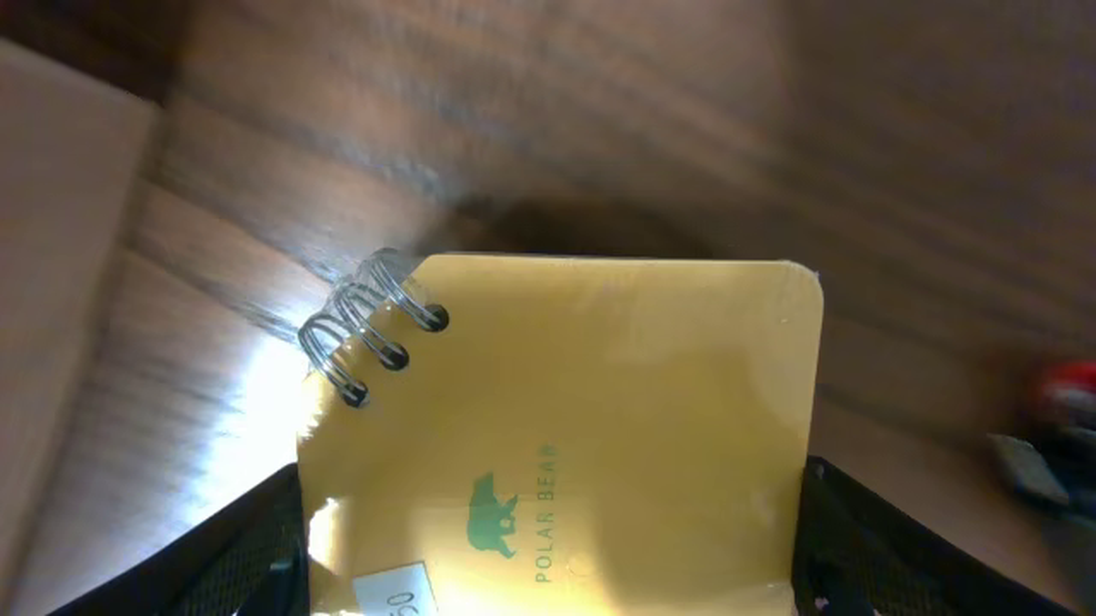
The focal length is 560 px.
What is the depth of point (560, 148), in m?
0.11
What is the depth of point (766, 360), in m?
0.08
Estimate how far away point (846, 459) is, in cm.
11.7
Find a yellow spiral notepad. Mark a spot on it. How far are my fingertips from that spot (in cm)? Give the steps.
Where the fingertips would meet: pixel (541, 509), depth ~ 9.5 cm
Yellow spiral notepad: pixel (557, 469), depth ~ 7.9 cm
Forward = object depth - fingertip depth = 7.9 - 9.5 = -1.6 cm
Right of the fingertips ~ 0.2 cm
Down from the fingertips ~ -1.2 cm
Total distance = sqrt(forward**2 + right**2 + down**2) = sqrt((-1.6)**2 + 0.2**2 + (-1.2)**2) = 2.0 cm
